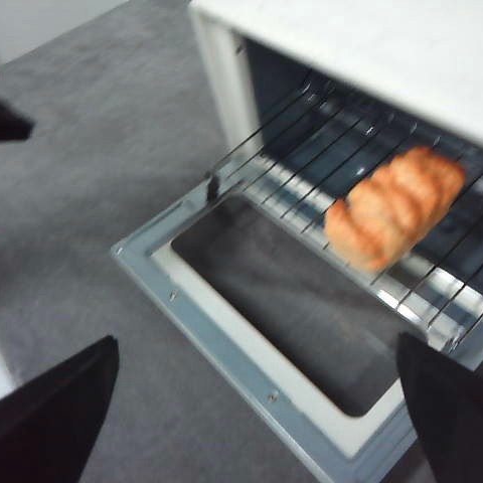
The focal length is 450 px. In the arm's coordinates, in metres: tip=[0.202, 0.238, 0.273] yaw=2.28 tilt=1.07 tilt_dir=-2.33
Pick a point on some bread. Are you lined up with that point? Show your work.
Bread: pixel (391, 210)
Spot straight below the gripper: below the picture
Offset right in the picture ≈ 0.069 m
Offset up in the picture ≈ 0.151 m
Picture right, in the arm's axes = (cos(yaw), sin(yaw)) = (cos(2.28), sin(2.28)) = (-0.651, 0.759)
Picture up, in the arm's axes = (-sin(yaw), cos(yaw)) = (-0.759, -0.651)
Move = offset right · picture right + offset up · picture up = 0.069 · (-0.651, 0.759) + 0.151 · (-0.759, -0.651) = (-0.160, -0.046) m
New position = tip + move = (0.202, 0.238) + (-0.160, -0.046) = (0.042, 0.192) m
Distance to move = √((-0.160)² + (-0.046)²) = 0.166 m
Lined up (within 0.02 m)? 0.166 ≥ 0.02, so no
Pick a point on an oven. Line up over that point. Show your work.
Oven: pixel (300, 327)
Spot straight below the gripper: below the picture
Offset right in the picture ≈ -0.003 m
Offset up in the picture ≈ 0.136 m
Picture right, in the arm's axes = (cos(yaw), sin(yaw)) = (cos(2.28), sin(2.28)) = (-0.651, 0.759)
Picture up, in the arm's axes = (-sin(yaw), cos(yaw)) = (-0.759, -0.651)
Move = offset right · picture right + offset up · picture up = -0.003 · (-0.651, 0.759) + 0.136 · (-0.759, -0.651) = (-0.101, -0.091) m
New position = tip + move = (0.202, 0.238) + (-0.101, -0.091) = (0.101, 0.147) m
Distance to move = √((-0.101)² + (-0.091)²) = 0.136 m
Lined up before moving (within 0.02 m)? 0.136 ≥ 0.02, so no
